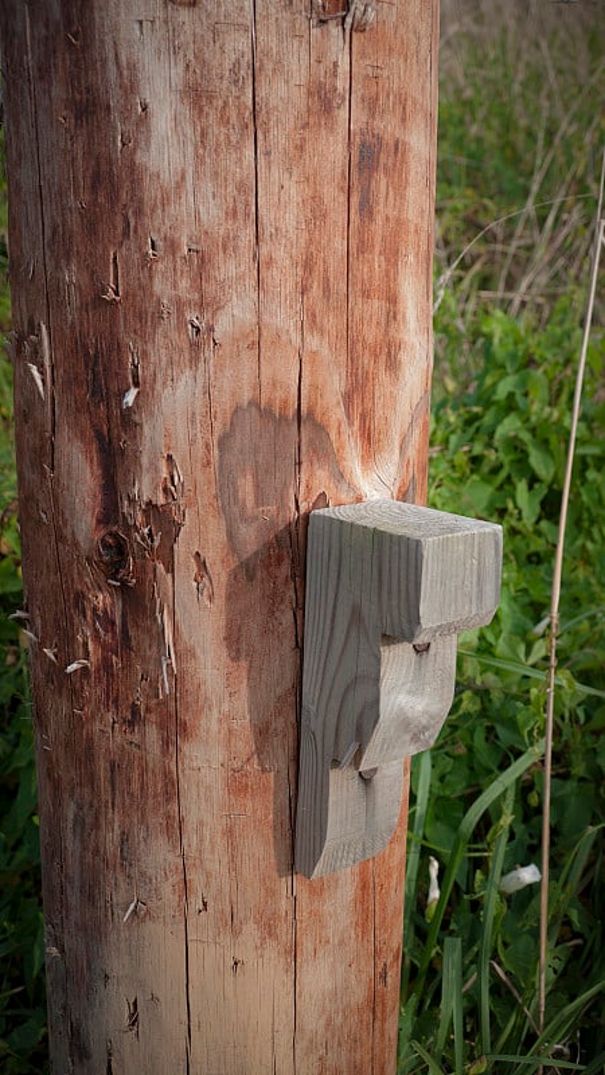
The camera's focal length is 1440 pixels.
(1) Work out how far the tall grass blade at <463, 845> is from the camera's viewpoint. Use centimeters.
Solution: 84.9cm.
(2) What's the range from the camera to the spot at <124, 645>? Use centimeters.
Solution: 61.0cm.
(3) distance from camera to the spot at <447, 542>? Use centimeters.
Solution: 55.7cm.
